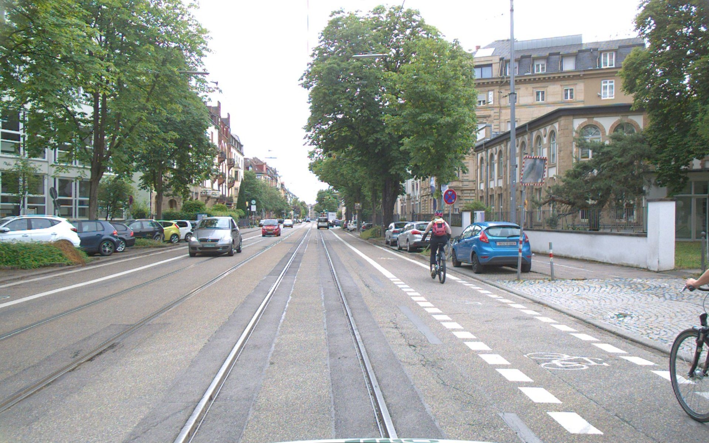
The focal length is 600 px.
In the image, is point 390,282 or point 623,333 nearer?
point 623,333

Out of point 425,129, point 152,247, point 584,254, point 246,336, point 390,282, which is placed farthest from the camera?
point 152,247

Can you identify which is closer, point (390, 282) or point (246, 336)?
point (246, 336)

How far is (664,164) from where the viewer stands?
2861cm

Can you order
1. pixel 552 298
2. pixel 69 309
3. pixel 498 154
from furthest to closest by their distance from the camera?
pixel 498 154
pixel 552 298
pixel 69 309

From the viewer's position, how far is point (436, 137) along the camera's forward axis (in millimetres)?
27072

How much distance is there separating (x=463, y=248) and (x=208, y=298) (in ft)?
32.4

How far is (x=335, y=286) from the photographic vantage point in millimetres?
13656

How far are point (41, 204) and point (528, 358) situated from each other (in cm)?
3981

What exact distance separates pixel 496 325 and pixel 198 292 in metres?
6.32

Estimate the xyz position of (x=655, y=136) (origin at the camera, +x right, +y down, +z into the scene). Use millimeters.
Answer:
(14397, -3789, 29093)

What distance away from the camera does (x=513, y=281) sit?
49.5 ft

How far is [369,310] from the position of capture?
10.00 m

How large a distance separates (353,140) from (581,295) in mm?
34465

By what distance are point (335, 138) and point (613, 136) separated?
76.0 ft

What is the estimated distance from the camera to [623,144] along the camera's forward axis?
96.9 feet

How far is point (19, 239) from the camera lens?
66.7 ft

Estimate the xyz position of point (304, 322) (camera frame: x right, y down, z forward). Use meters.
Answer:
(-0.82, 1.46, 8.71)

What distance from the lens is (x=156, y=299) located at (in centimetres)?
1123

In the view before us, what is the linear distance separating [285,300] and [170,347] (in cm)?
415

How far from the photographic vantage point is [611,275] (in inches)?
616

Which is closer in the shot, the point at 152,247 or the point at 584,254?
the point at 584,254

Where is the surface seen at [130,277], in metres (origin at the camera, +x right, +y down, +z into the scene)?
(-6.06, 1.49, 15.69)
